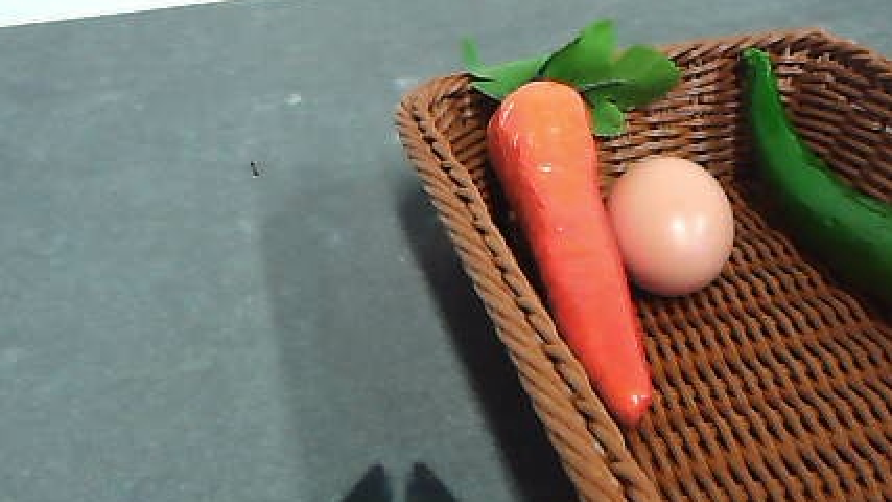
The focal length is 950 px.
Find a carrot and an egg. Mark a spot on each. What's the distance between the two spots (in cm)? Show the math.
Carrot: pixel (569, 231), depth ≈ 31.9 cm
Egg: pixel (673, 222), depth ≈ 32.3 cm
Offset across the image ≈ 3.6 cm
Depth offset = 32.3 - 31.9 = 0.4 cm
Total distance = √(offset across the image² + depth offset²) = √(3.6² + 0.4²) = 3.6 cm
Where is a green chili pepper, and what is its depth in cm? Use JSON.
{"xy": [874, 231], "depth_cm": 32.6}
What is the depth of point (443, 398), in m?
0.324
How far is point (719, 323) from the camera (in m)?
0.331
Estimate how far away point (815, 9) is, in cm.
61.3
